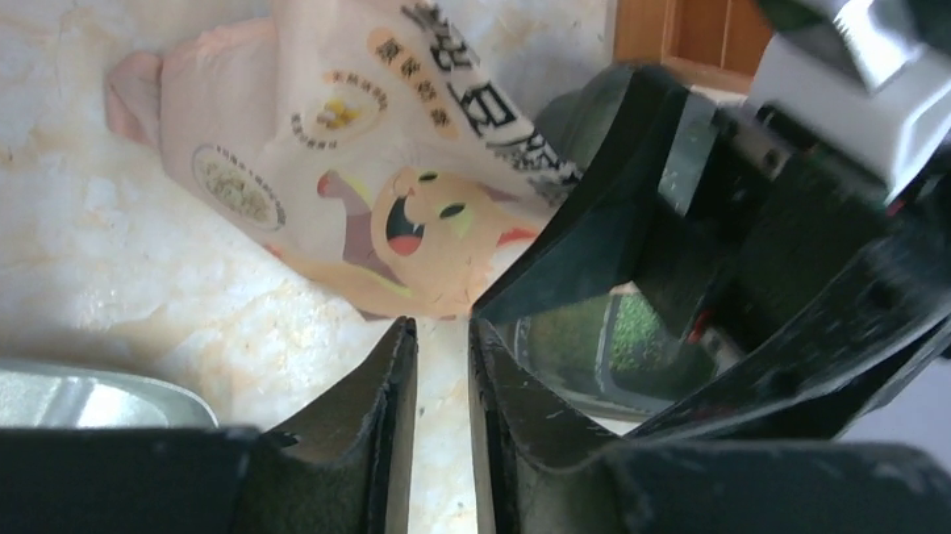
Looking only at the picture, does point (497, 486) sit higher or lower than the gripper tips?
lower

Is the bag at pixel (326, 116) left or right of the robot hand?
left

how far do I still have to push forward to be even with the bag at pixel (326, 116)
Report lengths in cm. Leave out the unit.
9.8

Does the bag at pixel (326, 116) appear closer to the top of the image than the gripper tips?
yes

